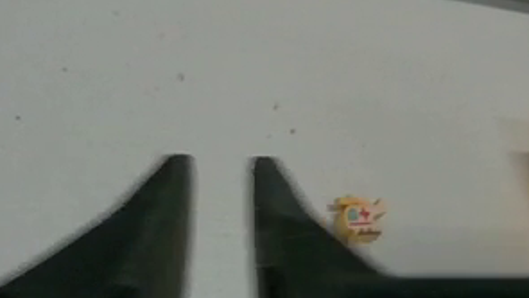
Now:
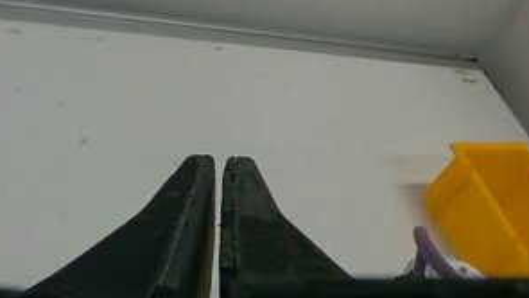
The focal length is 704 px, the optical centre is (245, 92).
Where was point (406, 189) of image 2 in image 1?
[520, 158]
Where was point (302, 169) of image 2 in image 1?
[410, 127]
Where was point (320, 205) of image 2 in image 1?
[427, 169]
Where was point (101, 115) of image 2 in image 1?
[201, 50]
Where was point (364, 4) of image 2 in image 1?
out of view
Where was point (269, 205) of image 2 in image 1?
on the gripper
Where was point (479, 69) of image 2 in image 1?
out of view
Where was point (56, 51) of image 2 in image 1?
out of view
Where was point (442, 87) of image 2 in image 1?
out of view
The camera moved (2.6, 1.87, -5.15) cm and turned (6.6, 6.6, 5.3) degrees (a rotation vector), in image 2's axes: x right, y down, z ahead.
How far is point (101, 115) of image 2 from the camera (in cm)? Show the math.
In image 1: (201, 50)
Lens distortion: small
With the camera's turn undone = (201, 50) rotated by (-6.6, -6.6, -5.3) degrees = (119, 139)
Parallax in y = 139 − 115 = 24 px
Pixels from centre = 139 − 92 = 47 px
Depth = (focal length × move down − pixels from centre × move ahead) ÷ parallax = (704 × 1.87 − 47 × (-5.15)) ÷ 24 = (1316.48 − (-242.05)) ÷ 24 = 1558.53 ÷ 24 = 64.9 cm
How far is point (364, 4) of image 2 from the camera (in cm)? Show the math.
In image 1: out of view, so can't triangulate
Depth ≈ 91.0 cm
